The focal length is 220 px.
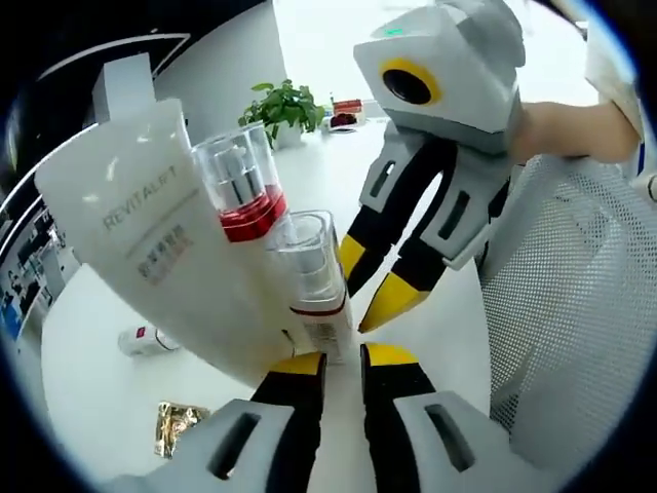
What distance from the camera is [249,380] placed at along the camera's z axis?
99 mm

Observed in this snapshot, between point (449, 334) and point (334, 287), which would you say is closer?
point (334, 287)

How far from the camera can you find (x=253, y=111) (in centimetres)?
76.0

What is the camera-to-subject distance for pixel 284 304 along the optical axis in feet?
0.351

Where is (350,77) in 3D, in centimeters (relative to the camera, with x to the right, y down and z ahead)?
(17.7, -174.0, 174.5)

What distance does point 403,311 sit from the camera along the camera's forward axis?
0.113m

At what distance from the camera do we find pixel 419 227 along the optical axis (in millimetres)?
108

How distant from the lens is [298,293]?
3.79 inches

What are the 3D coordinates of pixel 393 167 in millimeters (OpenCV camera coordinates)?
(37, -48, 125)

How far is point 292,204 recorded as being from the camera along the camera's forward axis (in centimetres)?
39.1

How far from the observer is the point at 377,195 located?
13.2 centimetres

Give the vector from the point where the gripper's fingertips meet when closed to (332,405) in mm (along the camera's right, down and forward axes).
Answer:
(2, 66, 3)

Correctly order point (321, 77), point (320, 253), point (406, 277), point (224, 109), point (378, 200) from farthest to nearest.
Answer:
point (224, 109) > point (321, 77) > point (378, 200) > point (406, 277) > point (320, 253)

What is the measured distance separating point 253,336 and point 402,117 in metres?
0.143

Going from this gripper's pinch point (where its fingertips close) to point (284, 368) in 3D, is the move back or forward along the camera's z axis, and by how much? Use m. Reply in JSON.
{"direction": "back", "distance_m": 0.042}

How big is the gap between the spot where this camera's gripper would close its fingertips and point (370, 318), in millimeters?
25

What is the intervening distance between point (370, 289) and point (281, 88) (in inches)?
38.40

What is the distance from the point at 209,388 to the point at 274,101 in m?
0.945

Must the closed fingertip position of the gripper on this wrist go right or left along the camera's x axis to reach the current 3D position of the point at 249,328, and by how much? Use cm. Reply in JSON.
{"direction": "left", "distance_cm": 3.7}

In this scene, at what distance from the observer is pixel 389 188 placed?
0.126 meters

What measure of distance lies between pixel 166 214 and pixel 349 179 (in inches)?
16.99

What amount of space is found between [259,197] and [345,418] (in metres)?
0.153

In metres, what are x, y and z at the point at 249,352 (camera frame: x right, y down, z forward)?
(-0.042, 0.054, 0.094)

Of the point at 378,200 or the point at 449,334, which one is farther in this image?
the point at 449,334

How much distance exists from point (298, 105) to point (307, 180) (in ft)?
1.699

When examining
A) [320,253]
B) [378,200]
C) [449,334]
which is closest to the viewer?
[320,253]
